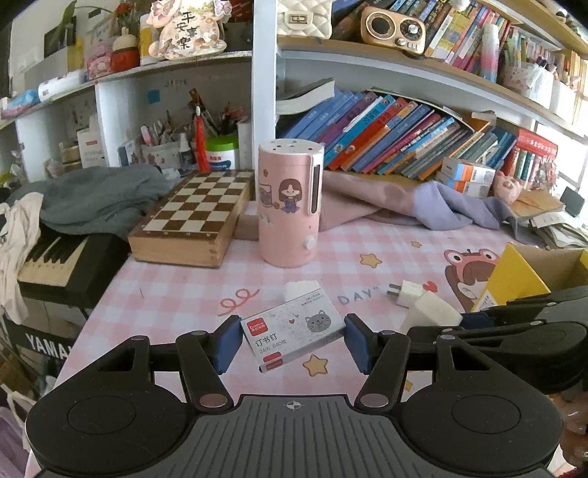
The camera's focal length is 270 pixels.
depth reading for the small staple box located at (292,333): 5.4 in
the pink checked desk located at (176,294) observed depth: 13.0 in
the point at (115,375) distance to camera: 2.4 in
the point at (308,110) or the point at (132,171) nearer camera: the point at (132,171)
the point at (70,239) camera distance: 14.8 in
estimated depth of the point at (269,104): 17.2 in
camera depth of the point at (340,68): 24.1 in
